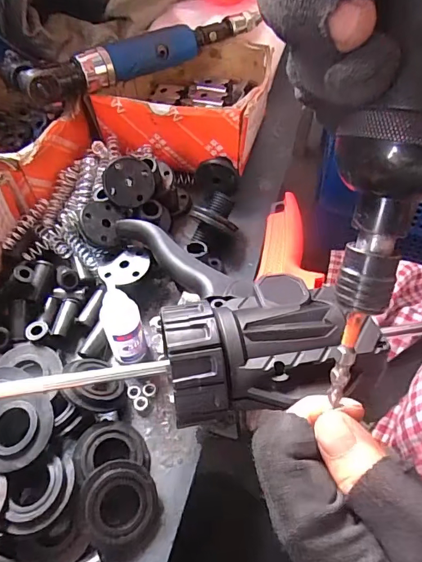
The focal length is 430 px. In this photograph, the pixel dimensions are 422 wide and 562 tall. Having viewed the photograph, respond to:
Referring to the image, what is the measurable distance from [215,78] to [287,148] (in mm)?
116

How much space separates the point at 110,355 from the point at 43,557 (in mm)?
129

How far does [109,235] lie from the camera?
0.350 meters

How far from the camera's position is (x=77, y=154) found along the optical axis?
0.423 metres

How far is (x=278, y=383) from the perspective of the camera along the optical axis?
22.4 centimetres

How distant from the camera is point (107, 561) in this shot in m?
0.247

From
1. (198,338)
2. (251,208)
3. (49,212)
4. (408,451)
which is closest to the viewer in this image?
(198,338)

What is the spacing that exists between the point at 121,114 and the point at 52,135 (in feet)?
0.231

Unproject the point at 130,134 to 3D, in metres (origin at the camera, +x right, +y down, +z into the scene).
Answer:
(-0.081, -0.146, 0.426)

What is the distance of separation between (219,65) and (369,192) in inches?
16.17

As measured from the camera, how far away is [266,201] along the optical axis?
0.426 metres

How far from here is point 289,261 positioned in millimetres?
307

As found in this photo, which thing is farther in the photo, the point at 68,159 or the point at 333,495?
the point at 68,159

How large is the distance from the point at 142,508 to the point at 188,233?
0.233 metres

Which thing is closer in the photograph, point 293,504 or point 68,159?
point 293,504

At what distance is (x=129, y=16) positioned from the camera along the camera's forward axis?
51.7 centimetres

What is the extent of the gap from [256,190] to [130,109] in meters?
0.142

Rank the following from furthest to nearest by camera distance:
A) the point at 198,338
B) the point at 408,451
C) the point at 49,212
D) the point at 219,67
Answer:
the point at 219,67
the point at 49,212
the point at 408,451
the point at 198,338

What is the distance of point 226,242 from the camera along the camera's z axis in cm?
38.6

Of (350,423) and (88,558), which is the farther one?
(88,558)

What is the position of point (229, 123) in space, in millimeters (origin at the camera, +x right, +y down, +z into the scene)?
(16, -143, 386)

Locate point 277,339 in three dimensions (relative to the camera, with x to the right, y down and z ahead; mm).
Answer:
(36, 31, 233)

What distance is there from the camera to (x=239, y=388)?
0.757ft
